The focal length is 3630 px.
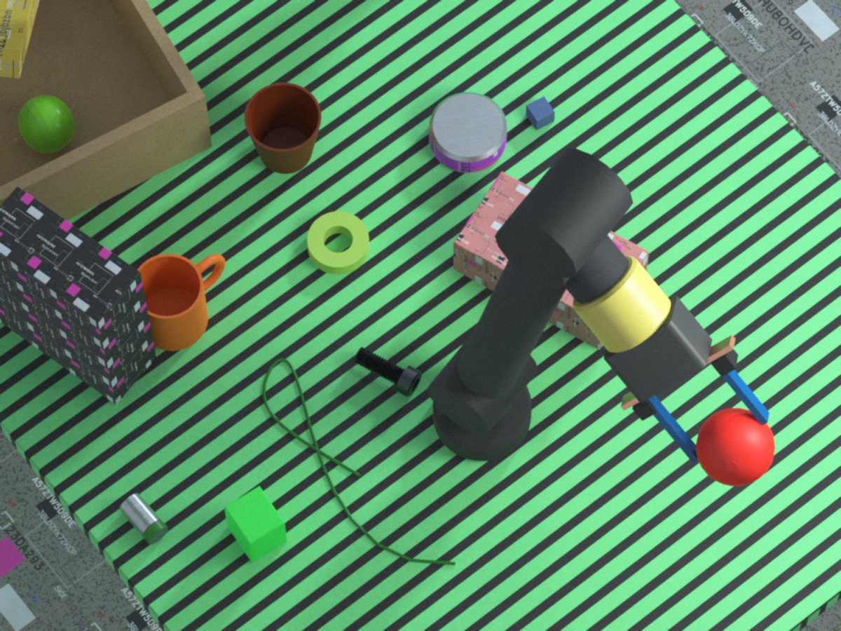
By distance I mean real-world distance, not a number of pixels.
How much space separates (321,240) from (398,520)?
0.326 metres

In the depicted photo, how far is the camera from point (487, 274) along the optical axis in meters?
3.875

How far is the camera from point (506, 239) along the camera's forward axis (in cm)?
332.6

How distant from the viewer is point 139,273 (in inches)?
144.69

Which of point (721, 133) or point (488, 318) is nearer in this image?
point (488, 318)

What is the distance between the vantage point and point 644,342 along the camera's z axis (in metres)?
3.359

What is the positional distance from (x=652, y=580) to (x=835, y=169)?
51.30 inches

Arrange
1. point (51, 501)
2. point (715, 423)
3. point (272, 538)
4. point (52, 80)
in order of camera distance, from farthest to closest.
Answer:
point (51, 501) > point (52, 80) > point (272, 538) > point (715, 423)

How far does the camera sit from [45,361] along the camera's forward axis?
3877mm

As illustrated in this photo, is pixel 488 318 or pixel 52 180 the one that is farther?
pixel 52 180

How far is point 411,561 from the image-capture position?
12.403ft

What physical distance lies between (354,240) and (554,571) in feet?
1.399

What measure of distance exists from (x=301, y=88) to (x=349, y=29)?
14.9cm

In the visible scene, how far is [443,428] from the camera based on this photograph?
3.806m

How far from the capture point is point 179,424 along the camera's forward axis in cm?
384.7

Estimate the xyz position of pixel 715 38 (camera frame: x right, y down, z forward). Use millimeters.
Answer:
(409, -384, 5024)

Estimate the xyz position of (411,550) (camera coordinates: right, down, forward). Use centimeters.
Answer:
(-0.9, 24.5, 378.8)
